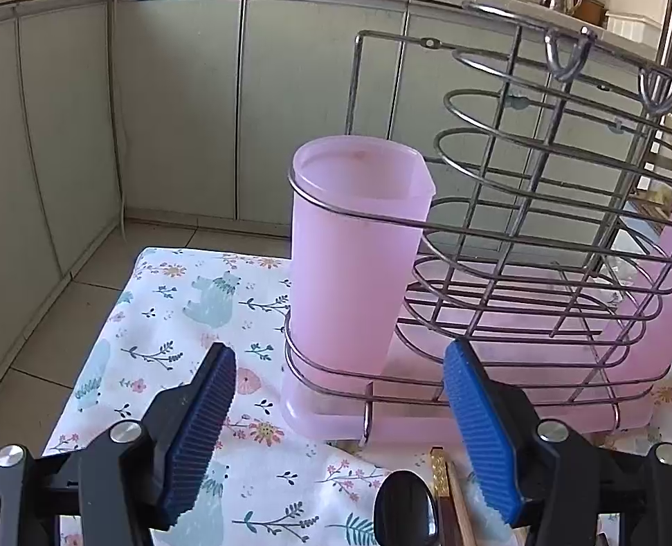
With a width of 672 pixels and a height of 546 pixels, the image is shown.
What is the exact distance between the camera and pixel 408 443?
0.247m

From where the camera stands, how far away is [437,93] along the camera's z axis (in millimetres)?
956

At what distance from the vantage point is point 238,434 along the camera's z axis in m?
0.240

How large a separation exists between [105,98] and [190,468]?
1159 millimetres

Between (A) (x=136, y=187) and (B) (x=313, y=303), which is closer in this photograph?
(B) (x=313, y=303)

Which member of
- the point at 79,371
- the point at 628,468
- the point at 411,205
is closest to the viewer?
the point at 628,468

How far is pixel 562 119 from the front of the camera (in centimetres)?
95.8

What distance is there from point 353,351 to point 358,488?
8.3cm

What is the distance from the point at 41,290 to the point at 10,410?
30.0cm

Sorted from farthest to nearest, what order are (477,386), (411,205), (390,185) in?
(390,185), (411,205), (477,386)

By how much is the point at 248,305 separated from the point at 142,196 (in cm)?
102.1

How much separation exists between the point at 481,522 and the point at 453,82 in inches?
38.30

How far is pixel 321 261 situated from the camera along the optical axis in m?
0.177

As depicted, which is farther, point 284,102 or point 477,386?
point 284,102

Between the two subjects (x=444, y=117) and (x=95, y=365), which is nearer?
(x=95, y=365)

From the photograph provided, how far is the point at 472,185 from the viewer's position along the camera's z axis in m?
1.104

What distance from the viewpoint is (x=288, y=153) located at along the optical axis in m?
1.075

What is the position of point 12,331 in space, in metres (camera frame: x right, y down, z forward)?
(-0.700, 0.144, 0.724)

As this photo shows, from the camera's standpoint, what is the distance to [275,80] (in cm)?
95.5

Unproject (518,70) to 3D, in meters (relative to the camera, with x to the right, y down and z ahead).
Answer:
(0.453, -0.492, 0.897)

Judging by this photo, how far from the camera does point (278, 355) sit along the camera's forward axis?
0.293 metres

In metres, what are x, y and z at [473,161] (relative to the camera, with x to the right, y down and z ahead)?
(0.366, -0.292, 1.064)

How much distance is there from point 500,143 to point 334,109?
440 mm
